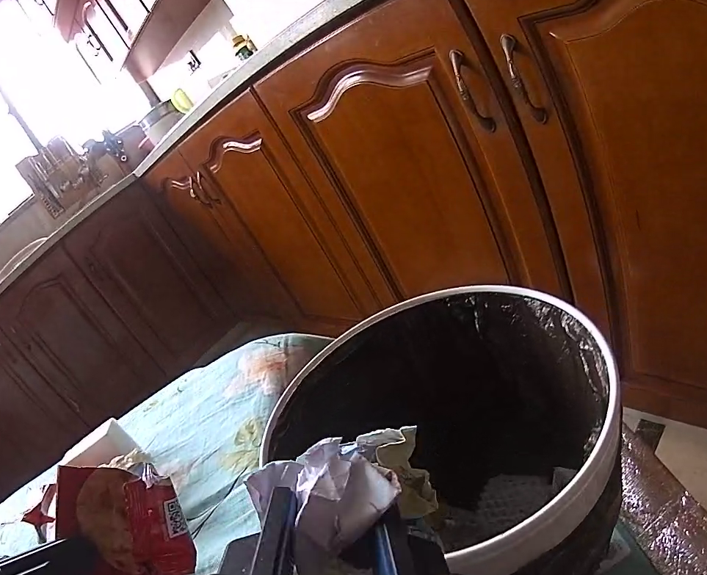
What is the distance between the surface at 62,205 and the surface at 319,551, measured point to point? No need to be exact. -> Approximately 1.85m.
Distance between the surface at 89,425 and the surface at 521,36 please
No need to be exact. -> About 1.57m.
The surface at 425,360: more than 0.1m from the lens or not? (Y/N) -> Y.
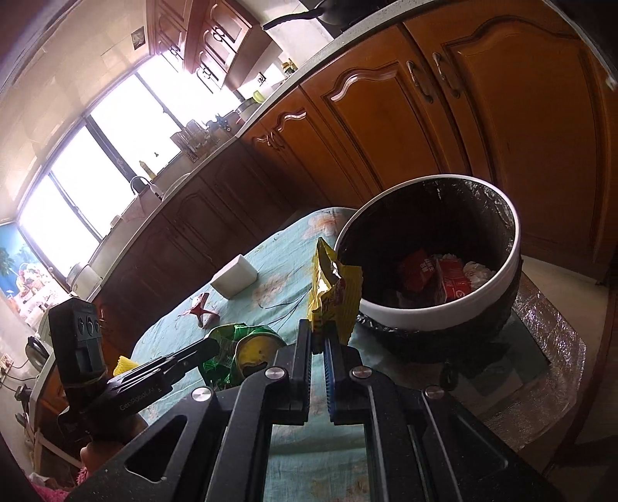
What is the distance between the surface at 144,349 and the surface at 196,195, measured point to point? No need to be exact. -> Approximately 1.04m.
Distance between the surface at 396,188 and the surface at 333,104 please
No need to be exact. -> About 0.53m.
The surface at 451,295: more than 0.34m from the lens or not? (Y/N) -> N.
